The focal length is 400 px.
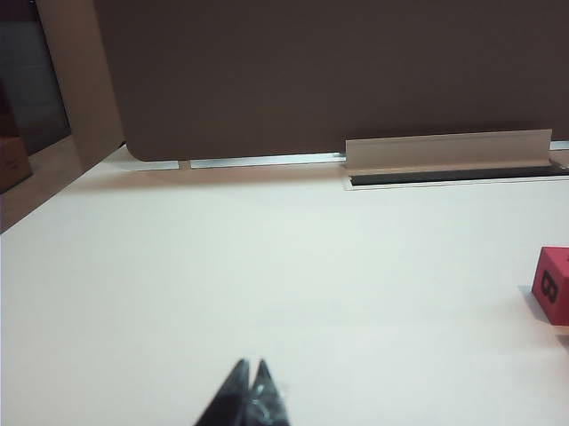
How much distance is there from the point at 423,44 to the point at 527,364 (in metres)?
0.549

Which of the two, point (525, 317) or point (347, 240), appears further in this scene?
point (347, 240)

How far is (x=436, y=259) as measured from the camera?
1.496 feet

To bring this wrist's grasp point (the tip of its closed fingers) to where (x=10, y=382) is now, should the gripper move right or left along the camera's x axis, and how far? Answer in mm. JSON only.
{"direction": "left", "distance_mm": 217}

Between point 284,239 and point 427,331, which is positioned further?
point 284,239

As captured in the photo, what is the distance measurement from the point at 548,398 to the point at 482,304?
0.107 metres

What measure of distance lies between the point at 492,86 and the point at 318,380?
63.1cm

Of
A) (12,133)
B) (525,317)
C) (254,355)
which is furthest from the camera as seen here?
(12,133)

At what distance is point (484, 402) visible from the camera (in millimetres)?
282

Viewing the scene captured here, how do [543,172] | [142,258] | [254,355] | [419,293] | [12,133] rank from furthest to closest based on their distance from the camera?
1. [12,133]
2. [543,172]
3. [142,258]
4. [419,293]
5. [254,355]

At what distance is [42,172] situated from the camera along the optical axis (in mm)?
2920

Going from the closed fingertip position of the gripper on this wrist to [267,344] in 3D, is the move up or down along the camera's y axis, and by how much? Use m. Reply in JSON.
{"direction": "down", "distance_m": 0.074}

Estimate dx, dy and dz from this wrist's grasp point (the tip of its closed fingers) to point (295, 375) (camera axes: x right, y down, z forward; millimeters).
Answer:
(12, 88, 219)

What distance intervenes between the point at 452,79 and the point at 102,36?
608 mm

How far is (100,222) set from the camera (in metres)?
0.596

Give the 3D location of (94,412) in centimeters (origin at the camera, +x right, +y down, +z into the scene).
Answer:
(-14.3, 14.4, 29.3)

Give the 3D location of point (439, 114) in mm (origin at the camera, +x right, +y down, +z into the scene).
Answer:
(270, -182, 740)

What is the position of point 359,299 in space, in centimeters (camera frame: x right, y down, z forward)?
(6.6, 8.4, 39.5)

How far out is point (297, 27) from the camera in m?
0.676

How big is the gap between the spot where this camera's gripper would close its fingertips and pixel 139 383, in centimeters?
26.4

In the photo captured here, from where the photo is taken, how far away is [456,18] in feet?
2.172

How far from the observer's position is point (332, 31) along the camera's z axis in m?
0.677

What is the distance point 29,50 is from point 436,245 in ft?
11.945

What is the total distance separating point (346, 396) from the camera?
0.962 feet

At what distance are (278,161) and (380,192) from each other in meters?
0.239

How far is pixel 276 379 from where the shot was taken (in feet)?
1.023

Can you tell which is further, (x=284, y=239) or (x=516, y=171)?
(x=516, y=171)
